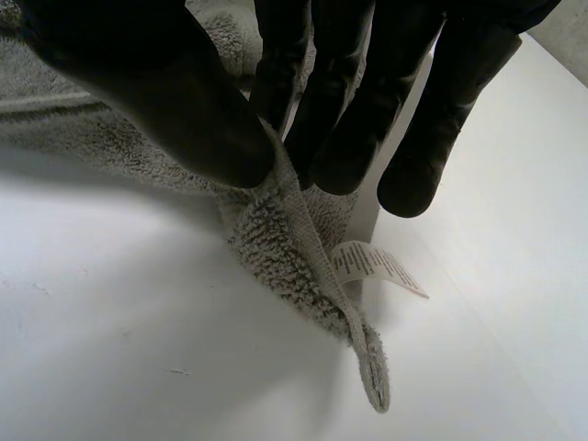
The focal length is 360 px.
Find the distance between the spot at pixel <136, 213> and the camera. 0.171 metres
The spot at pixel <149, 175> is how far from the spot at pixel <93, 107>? 0.038 metres
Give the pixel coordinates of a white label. <372, 266>
